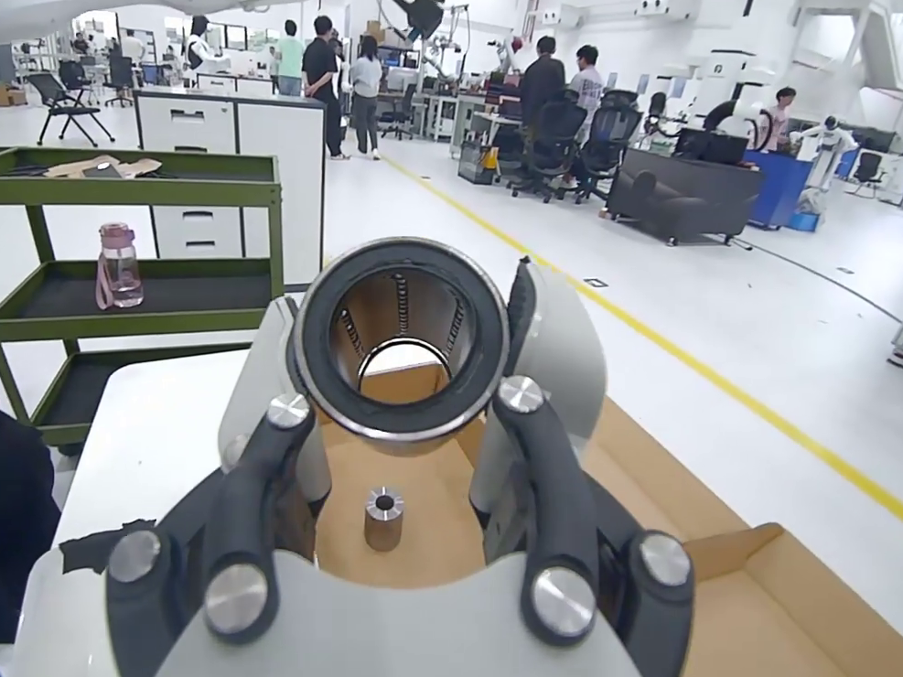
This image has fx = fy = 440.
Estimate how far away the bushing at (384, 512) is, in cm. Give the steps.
Actual size ≈ 6.1 cm
Edges: (381, 552), (386, 488)
Size in pixels = sqrt((386 - 381)^2 + (552 - 488)^2) = 64 px
Depth = focal length * actual size / size in pixels = 440 * 6.1 / 64 = 41.9 cm
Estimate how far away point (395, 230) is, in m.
2.80
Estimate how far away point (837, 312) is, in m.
2.33
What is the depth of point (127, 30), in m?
4.61
